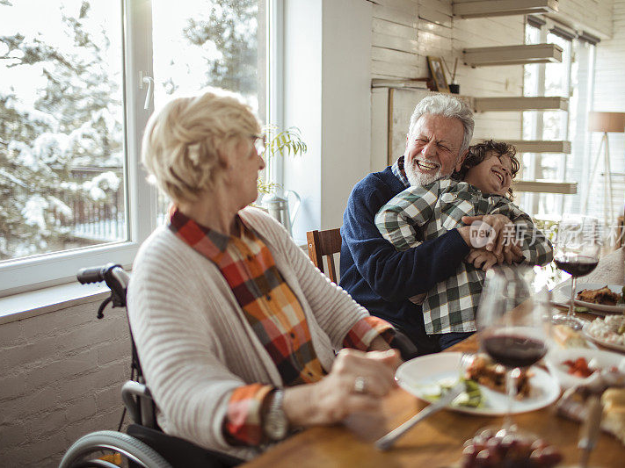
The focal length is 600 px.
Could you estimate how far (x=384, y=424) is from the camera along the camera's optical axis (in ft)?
3.09

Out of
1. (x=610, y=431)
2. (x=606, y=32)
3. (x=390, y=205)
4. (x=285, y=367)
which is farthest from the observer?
(x=606, y=32)

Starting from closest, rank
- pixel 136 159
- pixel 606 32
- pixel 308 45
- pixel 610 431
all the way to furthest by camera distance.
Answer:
pixel 610 431 → pixel 136 159 → pixel 308 45 → pixel 606 32

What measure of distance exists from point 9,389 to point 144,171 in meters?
1.11

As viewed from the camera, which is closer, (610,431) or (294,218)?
(610,431)

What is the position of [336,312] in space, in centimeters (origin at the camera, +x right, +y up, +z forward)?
(6, -21, 159)

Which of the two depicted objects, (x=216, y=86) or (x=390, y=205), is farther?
(x=216, y=86)

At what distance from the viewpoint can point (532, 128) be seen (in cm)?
671

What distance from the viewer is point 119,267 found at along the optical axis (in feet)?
4.54

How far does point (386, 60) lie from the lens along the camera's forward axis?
12.9 ft

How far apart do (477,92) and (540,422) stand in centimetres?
470

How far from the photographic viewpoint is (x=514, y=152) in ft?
7.26

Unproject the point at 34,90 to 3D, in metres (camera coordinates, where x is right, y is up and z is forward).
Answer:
(-1.04, 0.54, 2.25)

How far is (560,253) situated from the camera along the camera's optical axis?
1481mm

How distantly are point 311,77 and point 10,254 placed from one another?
187cm

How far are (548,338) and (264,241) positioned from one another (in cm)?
76

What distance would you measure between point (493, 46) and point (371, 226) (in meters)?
3.58

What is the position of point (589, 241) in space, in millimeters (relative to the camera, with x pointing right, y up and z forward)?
(669, -17, 1449)

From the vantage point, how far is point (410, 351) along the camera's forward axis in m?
1.48

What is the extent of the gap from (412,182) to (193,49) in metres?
1.48

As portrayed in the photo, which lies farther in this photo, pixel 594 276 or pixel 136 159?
pixel 136 159

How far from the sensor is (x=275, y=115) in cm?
350

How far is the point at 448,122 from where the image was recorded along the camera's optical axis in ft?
6.82
